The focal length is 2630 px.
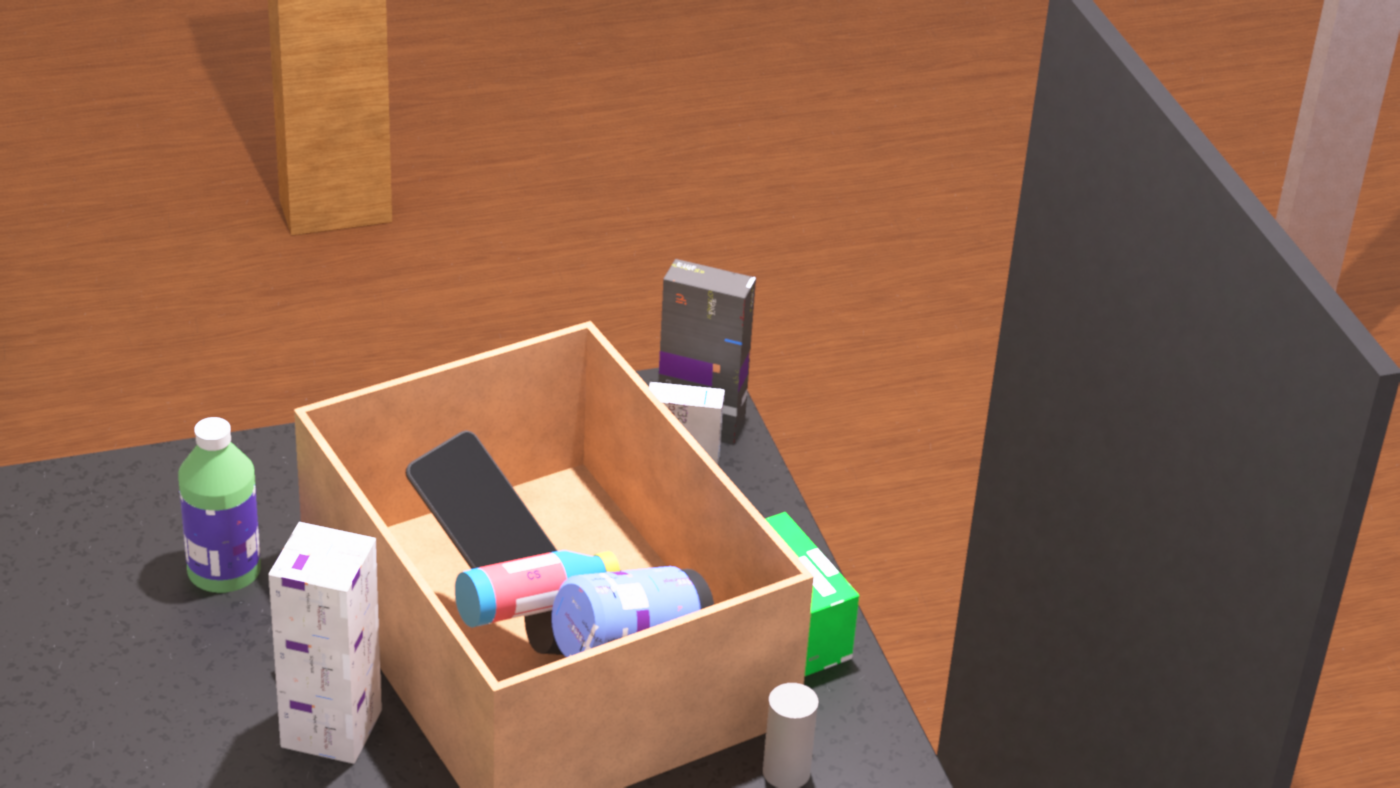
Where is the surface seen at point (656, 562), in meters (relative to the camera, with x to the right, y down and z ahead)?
(-0.041, 0.158, 2.467)

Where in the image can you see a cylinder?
(790,735)

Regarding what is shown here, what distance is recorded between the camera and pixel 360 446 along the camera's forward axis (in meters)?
2.410

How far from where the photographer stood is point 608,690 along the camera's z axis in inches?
85.02

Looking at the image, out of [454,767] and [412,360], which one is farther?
[412,360]

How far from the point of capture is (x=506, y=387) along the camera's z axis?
2.462 m

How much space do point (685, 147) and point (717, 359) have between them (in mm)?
1973

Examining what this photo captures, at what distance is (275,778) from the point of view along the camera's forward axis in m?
2.232

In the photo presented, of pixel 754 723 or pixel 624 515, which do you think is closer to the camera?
pixel 754 723

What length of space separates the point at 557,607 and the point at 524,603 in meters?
0.039

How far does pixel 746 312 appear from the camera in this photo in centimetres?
252.4

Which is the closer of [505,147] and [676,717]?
[676,717]

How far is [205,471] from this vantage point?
2336 millimetres

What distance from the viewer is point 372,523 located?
7.363 feet

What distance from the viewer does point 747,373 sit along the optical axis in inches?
102.13

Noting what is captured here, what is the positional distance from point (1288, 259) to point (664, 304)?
0.623m

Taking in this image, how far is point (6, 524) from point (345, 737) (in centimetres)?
45.5

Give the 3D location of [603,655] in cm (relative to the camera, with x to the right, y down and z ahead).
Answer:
(-7.8, 21.2, 213.1)

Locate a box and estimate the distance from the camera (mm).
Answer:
[708,336], 2543 mm
